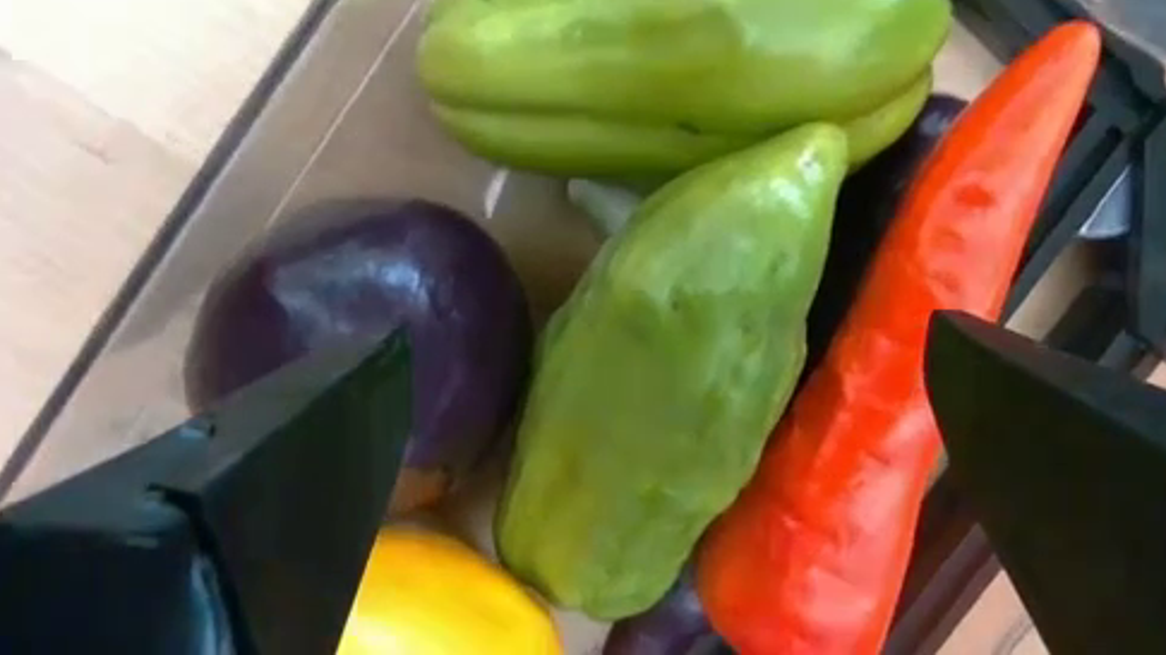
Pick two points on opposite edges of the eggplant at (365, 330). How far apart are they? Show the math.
Real size ≈ 6.1 cm
Opposite edges: (231, 266), (517, 402)
Size in pixels = √((517 - 231)² + (402 - 266)²) = 317 px
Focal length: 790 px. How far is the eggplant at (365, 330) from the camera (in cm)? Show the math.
Distance = focal length · real size / size in pixels = 790 · 6.1 / 317 = 15.2 cm
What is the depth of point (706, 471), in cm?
14.0
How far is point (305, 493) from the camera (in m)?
0.077
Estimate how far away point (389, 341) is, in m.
0.099
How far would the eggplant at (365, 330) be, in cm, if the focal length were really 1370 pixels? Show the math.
Distance = focal length · real size / size in pixels = 1370 · 6.1 / 317 = 26.4 cm
